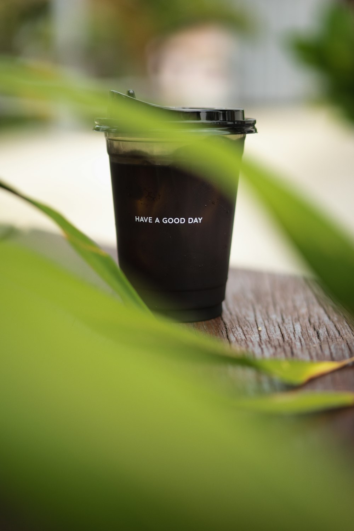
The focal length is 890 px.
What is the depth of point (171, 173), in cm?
55.8
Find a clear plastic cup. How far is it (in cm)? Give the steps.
Pixel: (173, 215)
Opposite edges: (165, 108), (182, 320)
Span in the image = sqrt((182 - 165)^2 + (320 - 108)^2) = 213 px
Physical span ≈ 13.8 cm
Depth = focal length * physical span / span in the image = 890 * 13.8 / 213 = 57.7 cm
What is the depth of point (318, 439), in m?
0.43
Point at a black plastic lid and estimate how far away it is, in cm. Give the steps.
Pixel: (180, 115)
Opposite edges: (97, 119), (255, 122)
Span in the image = sqrt((255 - 97)^2 + (122 - 119)^2) = 158 px
Physical span ≈ 9.7 cm
Depth = focal length * physical span / span in the image = 890 * 9.7 / 158 = 54.6 cm
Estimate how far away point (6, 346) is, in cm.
32.4
